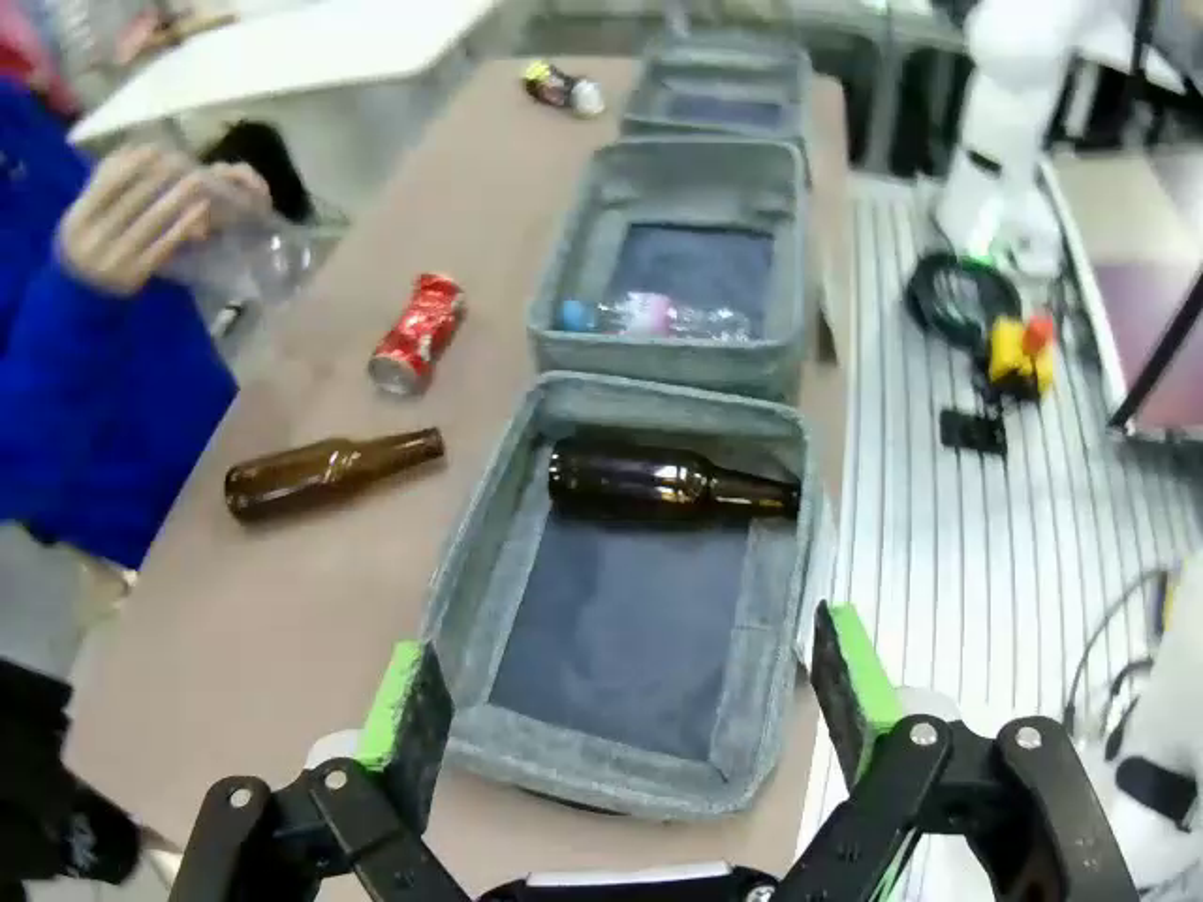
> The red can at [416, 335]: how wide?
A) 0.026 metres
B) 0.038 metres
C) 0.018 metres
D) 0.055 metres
D) 0.055 metres
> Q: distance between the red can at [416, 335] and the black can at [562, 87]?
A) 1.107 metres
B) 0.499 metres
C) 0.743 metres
B) 0.499 metres
